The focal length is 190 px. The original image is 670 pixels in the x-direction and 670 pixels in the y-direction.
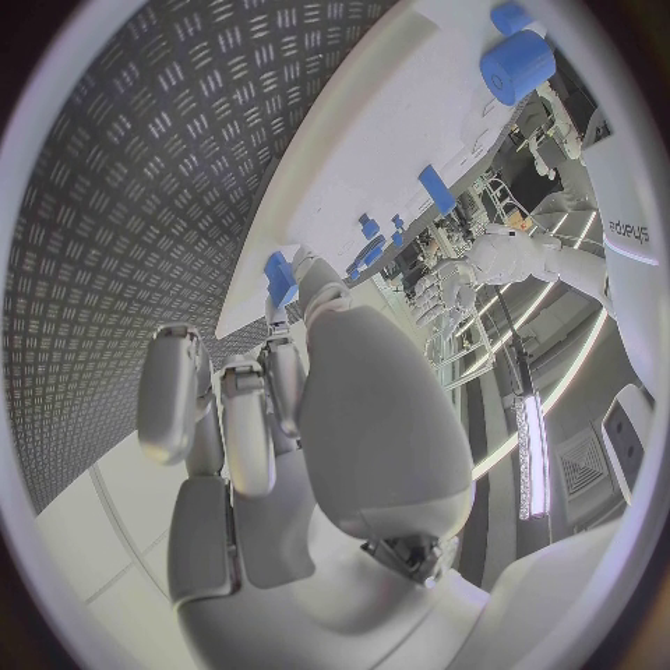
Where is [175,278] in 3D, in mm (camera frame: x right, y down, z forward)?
(-83, -24, 80)

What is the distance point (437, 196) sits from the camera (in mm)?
132

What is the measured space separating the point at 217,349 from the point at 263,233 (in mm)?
161

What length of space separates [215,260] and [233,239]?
0.59 inches

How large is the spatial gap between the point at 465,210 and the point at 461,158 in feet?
2.401

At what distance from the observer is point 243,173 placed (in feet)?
0.213

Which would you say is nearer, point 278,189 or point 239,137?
point 239,137

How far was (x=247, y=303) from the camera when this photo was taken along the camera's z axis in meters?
0.160

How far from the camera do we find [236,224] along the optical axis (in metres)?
0.086

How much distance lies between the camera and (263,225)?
0.297 feet

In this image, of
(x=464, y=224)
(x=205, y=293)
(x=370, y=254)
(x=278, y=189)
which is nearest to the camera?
(x=278, y=189)

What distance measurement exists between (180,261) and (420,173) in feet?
0.608

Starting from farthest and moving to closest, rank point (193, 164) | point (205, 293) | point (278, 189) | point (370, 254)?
point (370, 254) → point (205, 293) → point (278, 189) → point (193, 164)

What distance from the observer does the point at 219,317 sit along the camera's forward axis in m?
0.149

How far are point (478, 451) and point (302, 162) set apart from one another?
351.5 cm

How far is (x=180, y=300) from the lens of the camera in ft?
0.315

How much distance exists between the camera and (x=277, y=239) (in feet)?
0.349

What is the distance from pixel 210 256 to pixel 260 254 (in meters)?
0.031

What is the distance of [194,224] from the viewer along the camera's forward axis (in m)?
0.066

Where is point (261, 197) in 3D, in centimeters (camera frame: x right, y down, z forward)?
(-3.4, -5.5, 8.2)

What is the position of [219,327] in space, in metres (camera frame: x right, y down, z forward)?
(-0.100, -0.006, 0.157)

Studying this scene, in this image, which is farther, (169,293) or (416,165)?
(416,165)

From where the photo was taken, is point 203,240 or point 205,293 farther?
point 205,293
